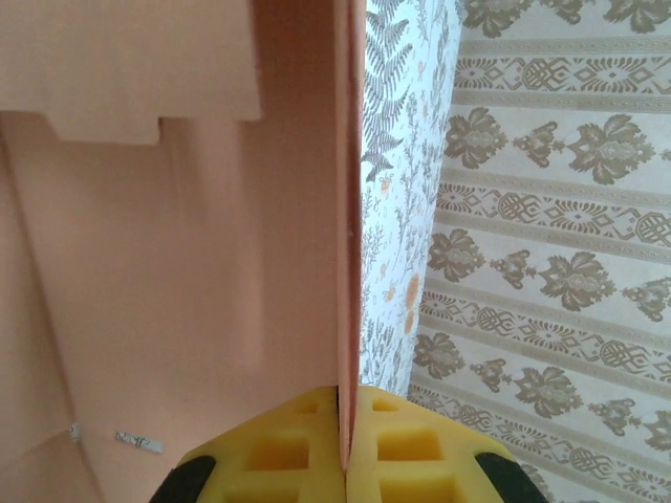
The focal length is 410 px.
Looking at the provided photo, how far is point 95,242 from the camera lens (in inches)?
5.37

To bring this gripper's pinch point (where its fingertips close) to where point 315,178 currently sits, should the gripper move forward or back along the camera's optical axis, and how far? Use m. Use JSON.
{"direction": "forward", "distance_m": 0.022}

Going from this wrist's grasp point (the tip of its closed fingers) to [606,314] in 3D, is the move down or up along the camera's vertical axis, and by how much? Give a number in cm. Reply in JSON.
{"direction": "down", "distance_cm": 3.3}

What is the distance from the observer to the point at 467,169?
483mm

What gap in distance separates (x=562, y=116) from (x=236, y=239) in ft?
1.384

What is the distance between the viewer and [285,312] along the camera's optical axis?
12.9 cm

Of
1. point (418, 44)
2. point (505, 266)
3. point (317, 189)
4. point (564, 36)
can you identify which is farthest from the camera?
point (505, 266)

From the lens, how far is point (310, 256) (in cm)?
12.2

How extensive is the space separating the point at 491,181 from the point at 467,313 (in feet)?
0.546

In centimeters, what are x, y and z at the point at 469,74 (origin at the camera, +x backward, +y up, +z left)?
(-46.1, 20.0, -14.8)

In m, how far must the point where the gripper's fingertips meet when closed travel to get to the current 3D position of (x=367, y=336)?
0.287

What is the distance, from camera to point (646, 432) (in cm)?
44.1

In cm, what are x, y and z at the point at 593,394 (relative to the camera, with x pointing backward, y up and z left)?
(-46.0, -16.3, -29.0)

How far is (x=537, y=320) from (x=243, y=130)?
0.457 m

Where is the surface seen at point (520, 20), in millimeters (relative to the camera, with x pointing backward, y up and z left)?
(-426, 243, -191)

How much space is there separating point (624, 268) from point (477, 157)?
19.4 cm

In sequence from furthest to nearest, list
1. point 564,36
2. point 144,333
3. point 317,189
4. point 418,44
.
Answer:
point 564,36 → point 418,44 → point 144,333 → point 317,189

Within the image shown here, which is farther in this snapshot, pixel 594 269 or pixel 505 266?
pixel 505 266

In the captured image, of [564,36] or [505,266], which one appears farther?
[505,266]

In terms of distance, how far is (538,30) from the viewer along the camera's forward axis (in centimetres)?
41.9

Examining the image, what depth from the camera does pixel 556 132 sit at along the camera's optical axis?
1.410 feet

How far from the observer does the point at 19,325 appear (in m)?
0.136

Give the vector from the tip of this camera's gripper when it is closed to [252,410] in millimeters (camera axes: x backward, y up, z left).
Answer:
(-50, -20, 32)

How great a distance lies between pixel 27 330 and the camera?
13.9cm

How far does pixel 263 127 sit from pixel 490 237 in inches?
16.55

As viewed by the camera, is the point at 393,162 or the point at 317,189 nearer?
the point at 317,189

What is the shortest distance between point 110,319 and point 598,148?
45.7 cm
